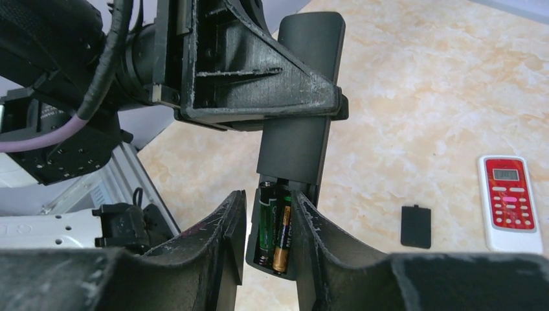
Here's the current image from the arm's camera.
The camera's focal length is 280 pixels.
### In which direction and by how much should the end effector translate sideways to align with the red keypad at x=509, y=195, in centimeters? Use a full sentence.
I need to move sideways to line up with the red keypad at x=509, y=195, and the move is 31.1 cm right.

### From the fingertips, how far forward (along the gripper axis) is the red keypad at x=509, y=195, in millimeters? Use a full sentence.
The remaining forward travel before the fingers are even with the red keypad at x=509, y=195 is 113 mm.

